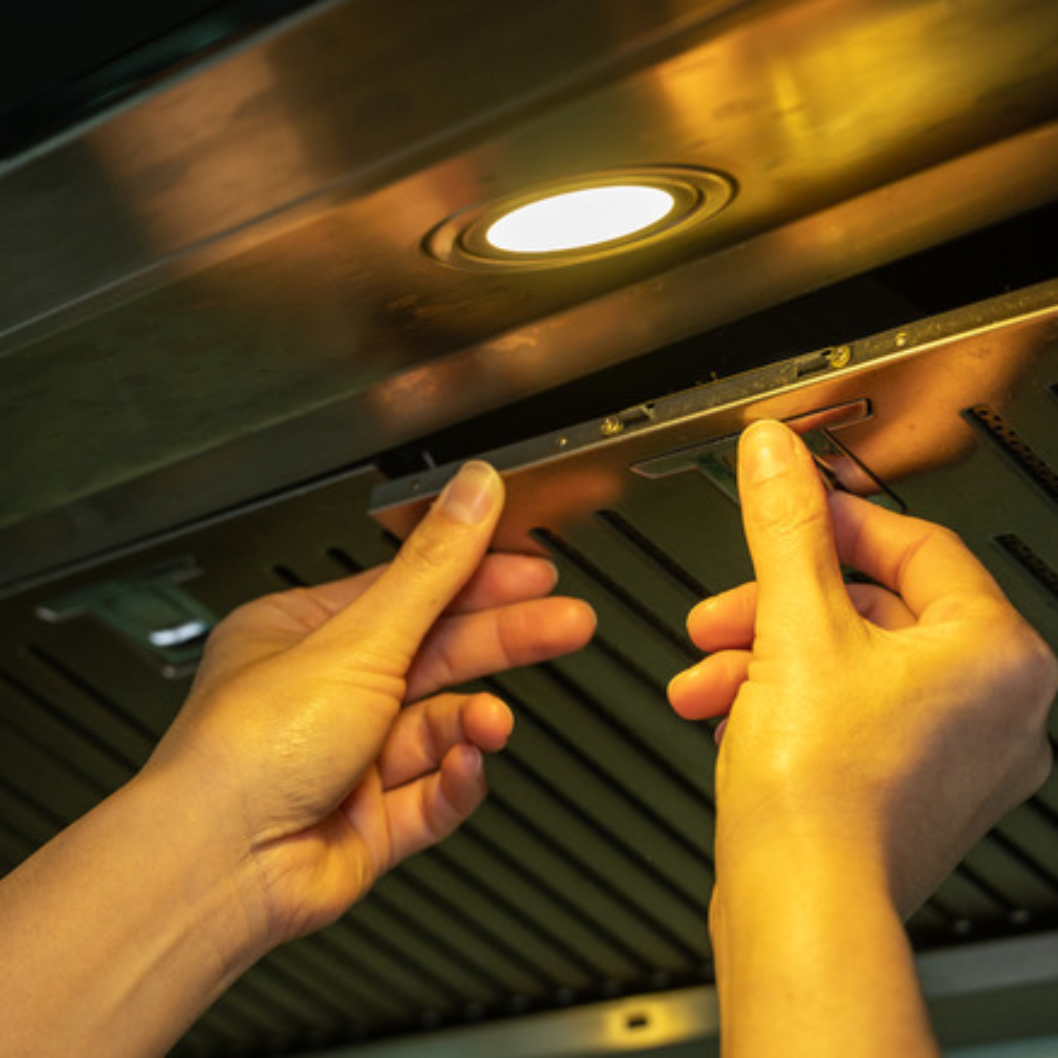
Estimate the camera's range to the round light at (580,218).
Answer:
Approximately 63.5 centimetres.
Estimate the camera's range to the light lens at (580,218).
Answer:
Approximately 63.5 centimetres.
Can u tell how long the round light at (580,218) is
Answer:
Approximately 7.5 centimetres.
